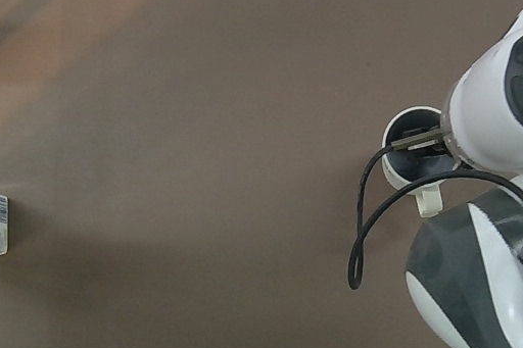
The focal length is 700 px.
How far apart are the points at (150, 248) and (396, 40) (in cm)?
40.0
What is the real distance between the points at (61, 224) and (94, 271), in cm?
7.1
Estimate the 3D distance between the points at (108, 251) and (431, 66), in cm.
45.8
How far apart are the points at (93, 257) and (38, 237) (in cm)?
7.1
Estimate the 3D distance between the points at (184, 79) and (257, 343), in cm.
34.2
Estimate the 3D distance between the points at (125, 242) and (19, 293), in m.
0.139
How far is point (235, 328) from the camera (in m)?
0.843
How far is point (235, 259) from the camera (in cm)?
85.1
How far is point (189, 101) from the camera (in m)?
0.877
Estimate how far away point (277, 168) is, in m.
0.864
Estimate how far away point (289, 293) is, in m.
0.847
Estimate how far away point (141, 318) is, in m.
0.844
